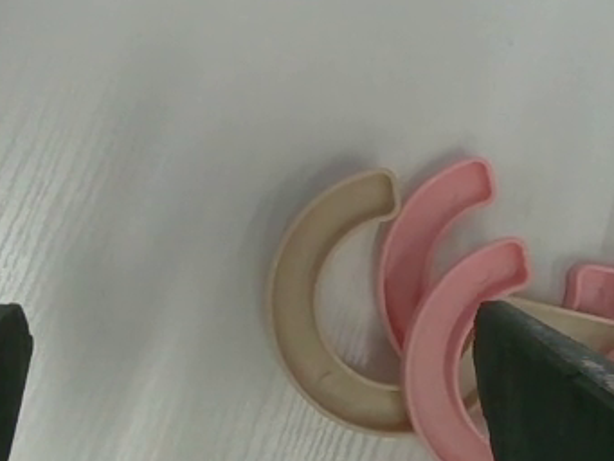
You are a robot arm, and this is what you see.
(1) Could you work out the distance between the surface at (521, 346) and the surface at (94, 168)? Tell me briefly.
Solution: Somewhere around 5.6 inches.
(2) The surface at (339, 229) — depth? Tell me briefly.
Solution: Looks like 9.2 inches.
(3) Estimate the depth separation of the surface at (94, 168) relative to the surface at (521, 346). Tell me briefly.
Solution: Roughly 3.9 inches.
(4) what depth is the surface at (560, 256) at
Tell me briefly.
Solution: Roughly 10.0 inches from the viewpoint.
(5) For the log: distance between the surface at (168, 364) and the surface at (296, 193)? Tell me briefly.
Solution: I get 2.5 inches.
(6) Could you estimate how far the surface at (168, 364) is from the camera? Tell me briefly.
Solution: The surface at (168, 364) sits about 9.0 inches away.
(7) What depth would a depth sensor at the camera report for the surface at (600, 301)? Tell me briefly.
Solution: It's 10.0 inches away.
